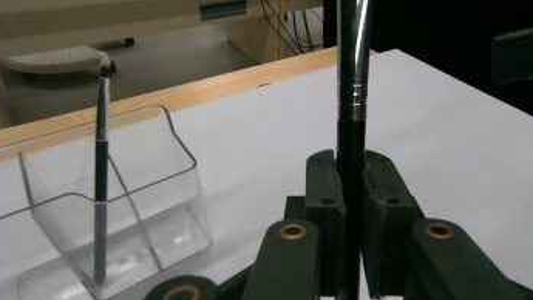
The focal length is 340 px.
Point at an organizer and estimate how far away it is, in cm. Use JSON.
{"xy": [42, 288], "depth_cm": 19.0}
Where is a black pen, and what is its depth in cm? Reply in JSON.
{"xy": [105, 64], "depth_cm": 161.1}
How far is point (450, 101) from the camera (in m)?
0.47
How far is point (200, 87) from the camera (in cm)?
49.3
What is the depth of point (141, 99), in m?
0.46
